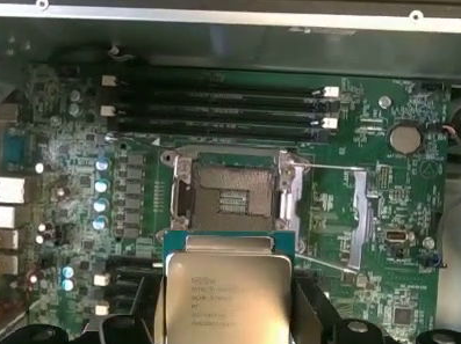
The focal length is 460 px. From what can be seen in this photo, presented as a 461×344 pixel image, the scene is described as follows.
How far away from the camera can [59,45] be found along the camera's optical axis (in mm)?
276

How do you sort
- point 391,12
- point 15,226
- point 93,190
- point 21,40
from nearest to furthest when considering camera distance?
1. point 391,12
2. point 21,40
3. point 15,226
4. point 93,190

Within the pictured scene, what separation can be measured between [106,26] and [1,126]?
0.412 feet

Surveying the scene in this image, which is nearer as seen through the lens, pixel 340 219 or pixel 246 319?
pixel 246 319

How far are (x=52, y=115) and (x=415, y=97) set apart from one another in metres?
0.256

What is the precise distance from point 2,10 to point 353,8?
132mm

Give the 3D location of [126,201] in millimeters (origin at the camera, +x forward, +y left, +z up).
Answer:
(317, 74, -20)

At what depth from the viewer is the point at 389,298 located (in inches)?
13.00

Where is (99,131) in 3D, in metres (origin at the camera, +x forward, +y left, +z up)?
(0.321, 0.094, 0.029)

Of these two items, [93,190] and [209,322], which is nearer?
[209,322]

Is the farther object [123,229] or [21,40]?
[123,229]

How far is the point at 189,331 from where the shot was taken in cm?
14.6

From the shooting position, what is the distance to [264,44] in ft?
0.827

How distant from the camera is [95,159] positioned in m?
0.321

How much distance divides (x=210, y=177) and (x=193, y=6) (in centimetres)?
16.9

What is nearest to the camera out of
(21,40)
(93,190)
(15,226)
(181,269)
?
(181,269)

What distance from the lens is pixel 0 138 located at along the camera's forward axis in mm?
306

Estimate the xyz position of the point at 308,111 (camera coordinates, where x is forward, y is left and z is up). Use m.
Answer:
(0.322, -0.053, 0.042)

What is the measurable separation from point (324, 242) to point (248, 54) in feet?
0.464

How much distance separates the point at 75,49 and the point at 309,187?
0.183m

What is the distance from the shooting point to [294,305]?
0.483 feet

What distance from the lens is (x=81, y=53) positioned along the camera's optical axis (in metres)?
0.295

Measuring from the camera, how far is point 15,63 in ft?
0.882
